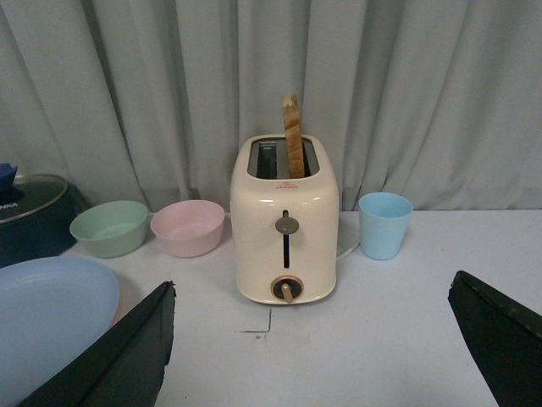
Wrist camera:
[request] Could you tell me how long the light blue cup is in the real world? [inches] Tell me briefly.
[reply] around 4 in
[request] what is distance of the blue plate @ (59, 301) to the camera
[inches] Tell me briefly.
[reply] Maybe 17 in.
[request] Can you tell whether the light blue cup is broader than 5.7 in?
[reply] Nope
[request] Compute the depth of the light blue cup in camera coordinates. [inches] Tell me briefly.
[reply] Somewhere near 19 in.
